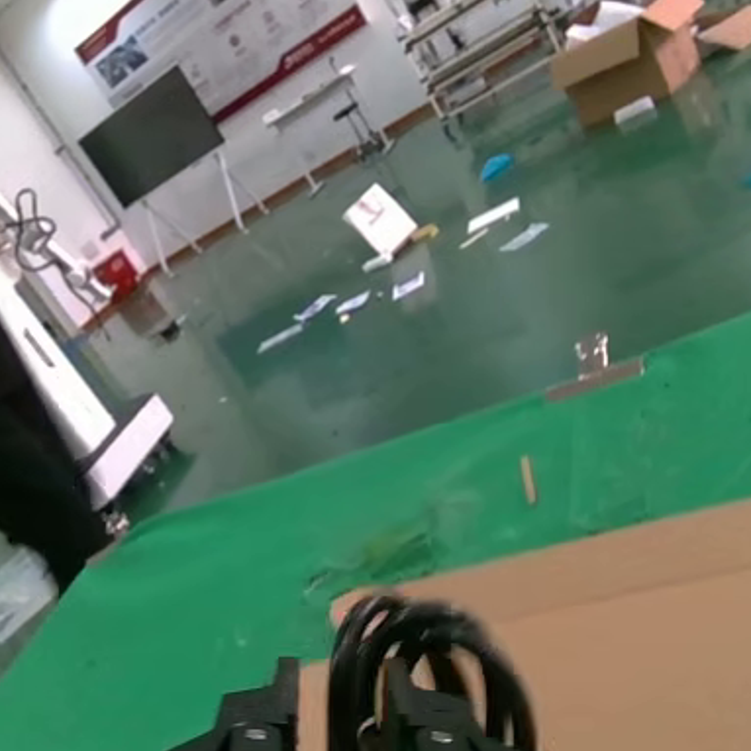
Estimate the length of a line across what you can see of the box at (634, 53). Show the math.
Actual size: about 40.3 cm
Edges: (619, 26), (661, 99)
Size in pixels = sqrt((661 - 619)^2 + (99 - 26)^2) = 84 px
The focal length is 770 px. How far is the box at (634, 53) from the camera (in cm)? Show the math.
Distance from the camera = focal length * actual size / size in pixels = 770 * 40.3 / 84 = 369.4 cm
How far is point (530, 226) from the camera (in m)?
3.462
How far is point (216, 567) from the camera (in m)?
0.663
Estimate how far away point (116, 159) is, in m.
7.410
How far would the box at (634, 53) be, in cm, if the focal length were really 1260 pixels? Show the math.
Distance from the camera = focal length * actual size / size in pixels = 1260 * 40.3 / 84 = 604.5 cm
